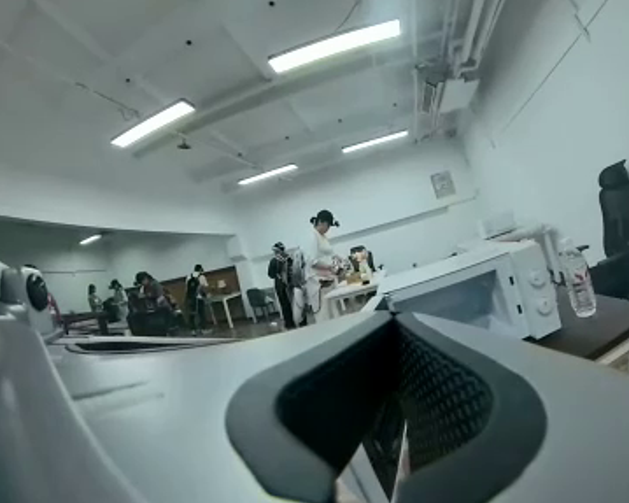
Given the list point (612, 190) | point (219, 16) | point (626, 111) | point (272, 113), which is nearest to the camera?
point (626, 111)

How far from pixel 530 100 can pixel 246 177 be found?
5.06 meters

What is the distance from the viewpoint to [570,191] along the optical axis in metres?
1.68

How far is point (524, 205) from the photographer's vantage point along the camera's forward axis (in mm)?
2705

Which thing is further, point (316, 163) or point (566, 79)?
point (316, 163)

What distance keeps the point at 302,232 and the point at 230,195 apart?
1.85 m

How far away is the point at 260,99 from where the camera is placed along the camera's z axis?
3.40 metres

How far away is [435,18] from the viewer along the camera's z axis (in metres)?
2.13

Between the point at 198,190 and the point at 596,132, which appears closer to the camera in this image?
the point at 596,132

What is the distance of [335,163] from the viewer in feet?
17.48

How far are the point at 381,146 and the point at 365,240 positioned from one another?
1.98 meters

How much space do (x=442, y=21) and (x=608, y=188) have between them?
275.3cm

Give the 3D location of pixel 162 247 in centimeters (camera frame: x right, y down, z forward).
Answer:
(-303.1, 3.0, 534.7)

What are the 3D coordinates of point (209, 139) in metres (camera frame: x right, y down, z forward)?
(-1.853, -1.778, 4.303)

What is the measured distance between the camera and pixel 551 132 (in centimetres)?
166.4

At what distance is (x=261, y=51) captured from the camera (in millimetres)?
2745

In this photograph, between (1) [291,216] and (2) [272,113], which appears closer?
(2) [272,113]

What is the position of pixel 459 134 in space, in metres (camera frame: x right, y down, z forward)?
(2.881, -2.341, 4.423)

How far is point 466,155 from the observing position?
172.39 inches

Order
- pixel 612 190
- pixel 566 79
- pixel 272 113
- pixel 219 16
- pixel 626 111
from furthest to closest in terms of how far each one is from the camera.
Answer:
pixel 272 113 → pixel 219 16 → pixel 566 79 → pixel 612 190 → pixel 626 111

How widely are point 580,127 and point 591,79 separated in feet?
1.41

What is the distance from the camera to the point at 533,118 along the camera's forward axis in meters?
1.88

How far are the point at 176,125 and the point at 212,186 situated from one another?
199.3 cm
